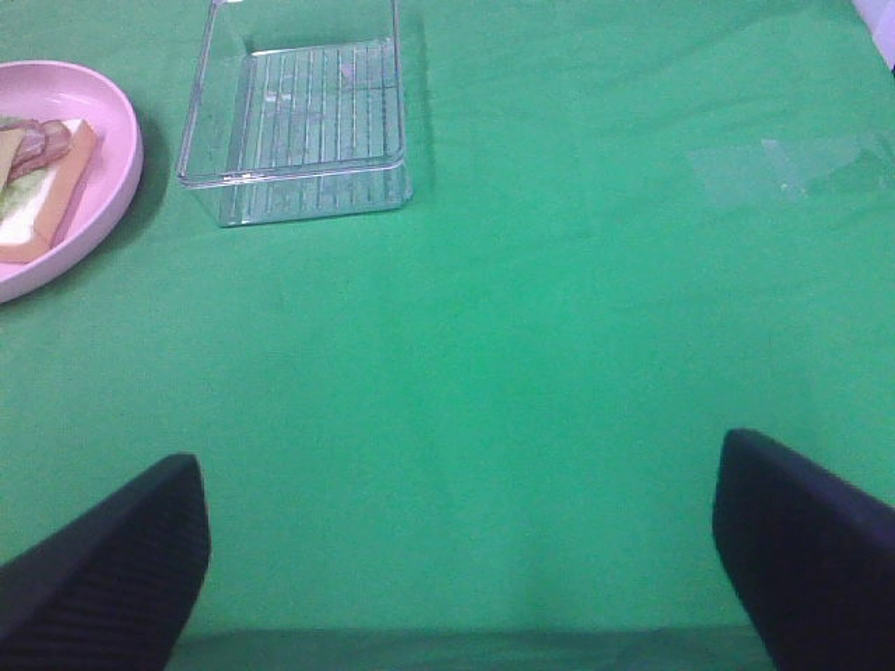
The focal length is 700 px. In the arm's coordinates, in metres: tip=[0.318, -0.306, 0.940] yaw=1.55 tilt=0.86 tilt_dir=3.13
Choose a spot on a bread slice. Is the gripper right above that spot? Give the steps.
Bread slice: at (30, 227)
Going straight down, the gripper lands at: (441, 611)
Error right in the image ~ -0.242 m
Error up in the image ~ 0.213 m
Image right, in the arm's axes = (cos(yaw), sin(yaw)) = (cos(1.55), sin(1.55)) = (0.021, 1.000)
Image up, in the arm's axes = (-sin(yaw), cos(yaw)) = (-1.000, 0.021)
Move = error right * image right + error up * image up = -0.242 * (0.021, 1.000) + 0.213 * (-1.000, 0.021) = (-0.218, -0.238) m
New position = tip + move = (0.318, -0.306) + (-0.218, -0.238) = (0.100, -0.544) m
Distance to move = sqrt((-0.218)**2 + (-0.238)**2) = 0.323 m
Lined up (within 0.02 m)? 0.323 >= 0.02, so no
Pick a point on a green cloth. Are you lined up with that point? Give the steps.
Green cloth: at (455, 406)
Going straight down, the gripper lands at: (441, 611)
Error right in the image ~ 0.007 m
Error up in the image ~ 0.097 m
Image right, in the arm's axes = (cos(yaw), sin(yaw)) = (cos(1.55), sin(1.55)) = (0.021, 1.000)
Image up, in the arm's axes = (-sin(yaw), cos(yaw)) = (-1.000, 0.021)
Move = error right * image right + error up * image up = 0.007 * (0.021, 1.000) + 0.097 * (-1.000, 0.021) = (-0.097, 0.009) m
New position = tip + move = (0.318, -0.306) + (-0.097, 0.009) = (0.221, -0.297) m
Distance to move = sqrt((-0.097)**2 + 0.009**2) = 0.097 m
Lined up (within 0.02 m)? 0.097 >= 0.02, so no
